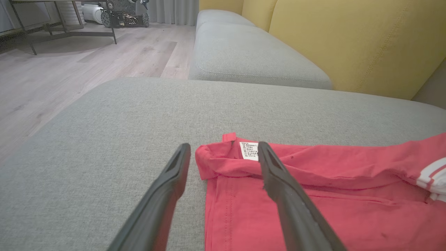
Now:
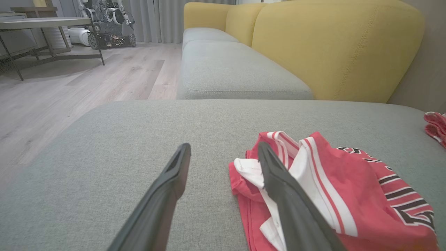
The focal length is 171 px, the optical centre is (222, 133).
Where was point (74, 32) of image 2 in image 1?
[87, 8]
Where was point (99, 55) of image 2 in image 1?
[112, 34]
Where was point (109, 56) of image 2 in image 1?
[122, 35]
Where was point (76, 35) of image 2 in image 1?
[89, 11]
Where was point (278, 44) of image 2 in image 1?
[298, 29]
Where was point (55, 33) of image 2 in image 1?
[68, 8]
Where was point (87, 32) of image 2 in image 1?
[101, 9]
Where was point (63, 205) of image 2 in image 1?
[67, 178]
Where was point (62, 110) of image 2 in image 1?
[73, 86]
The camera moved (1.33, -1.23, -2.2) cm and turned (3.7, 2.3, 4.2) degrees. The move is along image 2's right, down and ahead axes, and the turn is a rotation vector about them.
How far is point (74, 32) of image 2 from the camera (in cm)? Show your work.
Match in image 1: (87, 8)
Lens distortion: too large to triangulate
Depth by eye: about 251.4 cm
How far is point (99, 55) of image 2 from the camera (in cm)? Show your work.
Match in image 1: (112, 34)
Lens distortion: small
Corrected for the turn = (112, 34) rotated by (-3.7, -2.3, -4.2) degrees = (99, 54)
Disparity in y = 54 - 55 = -1 px, too small to triangulate
Depth by eye: about 183.5 cm
